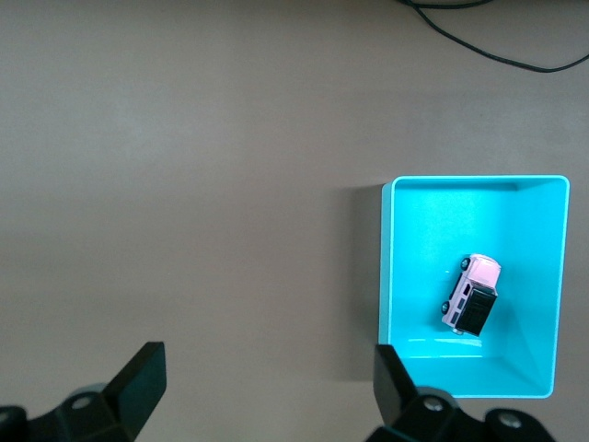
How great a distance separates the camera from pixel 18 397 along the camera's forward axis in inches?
22.97

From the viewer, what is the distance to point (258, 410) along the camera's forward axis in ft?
1.912

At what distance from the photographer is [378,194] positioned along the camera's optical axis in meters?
0.535

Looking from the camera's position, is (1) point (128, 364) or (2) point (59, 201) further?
(2) point (59, 201)

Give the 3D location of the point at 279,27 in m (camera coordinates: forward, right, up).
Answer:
(0.505, -0.025, 0.278)

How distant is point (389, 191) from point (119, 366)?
509 millimetres

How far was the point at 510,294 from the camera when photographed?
550 mm

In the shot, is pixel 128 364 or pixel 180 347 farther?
pixel 180 347

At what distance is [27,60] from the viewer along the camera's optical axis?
0.517m

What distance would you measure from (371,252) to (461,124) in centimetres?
23.1

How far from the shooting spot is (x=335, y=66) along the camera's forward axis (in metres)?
0.509

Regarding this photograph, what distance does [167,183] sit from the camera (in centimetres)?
53.6

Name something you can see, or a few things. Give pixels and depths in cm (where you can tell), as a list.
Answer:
- bin (386, 266): 48.2 cm
- cable (490, 55)

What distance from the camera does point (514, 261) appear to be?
0.537 metres

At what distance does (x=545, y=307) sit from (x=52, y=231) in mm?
729

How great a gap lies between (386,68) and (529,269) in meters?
0.354

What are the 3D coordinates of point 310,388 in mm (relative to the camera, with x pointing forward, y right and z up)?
(576, 22, -269)

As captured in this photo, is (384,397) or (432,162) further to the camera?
(432,162)
